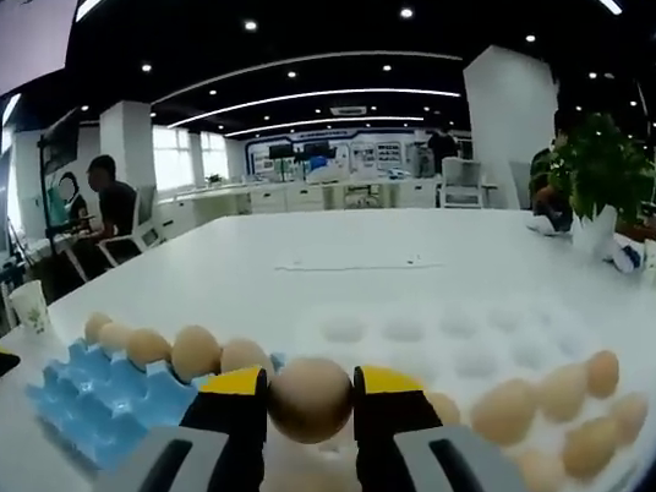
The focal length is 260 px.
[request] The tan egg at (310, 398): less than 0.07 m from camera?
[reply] No
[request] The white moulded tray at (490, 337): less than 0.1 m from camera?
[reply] No
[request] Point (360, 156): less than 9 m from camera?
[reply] Yes
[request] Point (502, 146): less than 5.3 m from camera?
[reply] Yes
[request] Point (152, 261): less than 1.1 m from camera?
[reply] Yes
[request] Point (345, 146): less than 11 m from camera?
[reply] Yes
